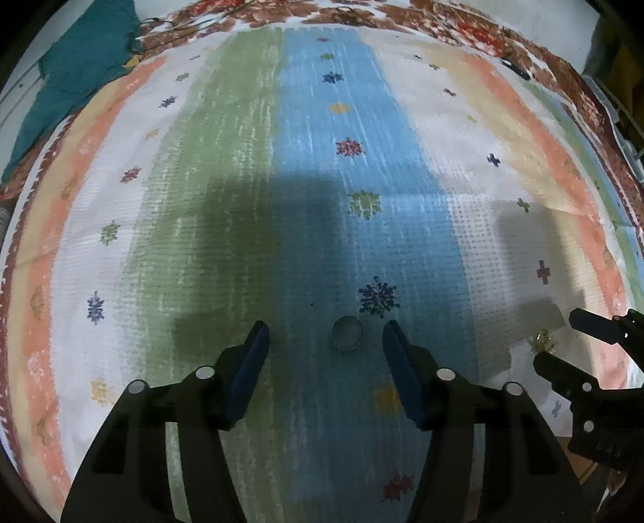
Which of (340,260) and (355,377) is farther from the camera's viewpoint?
(340,260)

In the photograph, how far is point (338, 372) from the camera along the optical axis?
0.12 m

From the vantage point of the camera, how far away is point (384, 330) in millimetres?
116

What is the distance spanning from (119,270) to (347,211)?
0.16 meters

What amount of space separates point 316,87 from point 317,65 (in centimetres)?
5.7

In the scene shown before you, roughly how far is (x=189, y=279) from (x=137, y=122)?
0.22 meters

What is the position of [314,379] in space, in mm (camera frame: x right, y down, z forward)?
(-6, 57, 115)

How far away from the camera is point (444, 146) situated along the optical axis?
6.90 inches

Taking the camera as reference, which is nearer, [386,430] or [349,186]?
[386,430]

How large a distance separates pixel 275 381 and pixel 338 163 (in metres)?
0.14

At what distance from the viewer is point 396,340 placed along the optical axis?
0.328 ft

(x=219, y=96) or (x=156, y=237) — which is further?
(x=219, y=96)

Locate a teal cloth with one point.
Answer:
(81, 68)

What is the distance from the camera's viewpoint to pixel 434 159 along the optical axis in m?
0.17

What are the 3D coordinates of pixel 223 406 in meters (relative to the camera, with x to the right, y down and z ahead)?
(-0.032, 0.045, 0.064)

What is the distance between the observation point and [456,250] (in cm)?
14.2

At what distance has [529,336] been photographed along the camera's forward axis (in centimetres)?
12.4

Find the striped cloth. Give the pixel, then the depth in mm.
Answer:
(241, 160), 160 mm

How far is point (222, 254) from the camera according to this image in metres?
0.14

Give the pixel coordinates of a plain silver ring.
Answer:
[347, 334]
